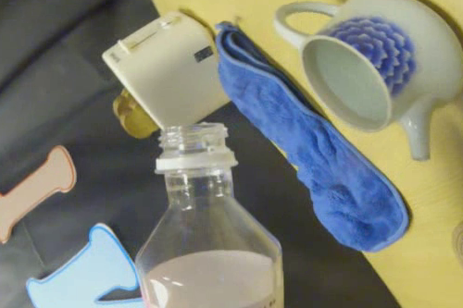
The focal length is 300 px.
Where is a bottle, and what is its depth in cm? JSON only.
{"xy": [211, 255], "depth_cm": 10.0}
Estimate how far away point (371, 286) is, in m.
0.505
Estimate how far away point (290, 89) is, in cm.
33.6
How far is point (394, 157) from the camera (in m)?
0.259
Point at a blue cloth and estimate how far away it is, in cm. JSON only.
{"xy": [359, 206], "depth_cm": 33.4}
